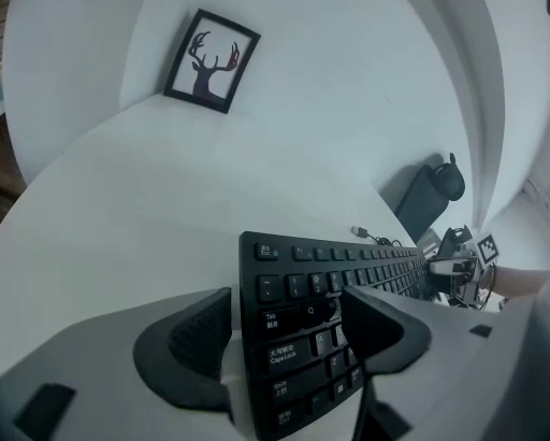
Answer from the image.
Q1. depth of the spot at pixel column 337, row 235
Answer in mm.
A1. Around 235 millimeters.

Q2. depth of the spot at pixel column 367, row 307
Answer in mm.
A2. Around 75 millimeters.

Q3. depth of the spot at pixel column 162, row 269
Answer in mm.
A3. Around 97 millimeters.

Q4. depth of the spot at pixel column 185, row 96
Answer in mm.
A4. Around 268 millimeters.

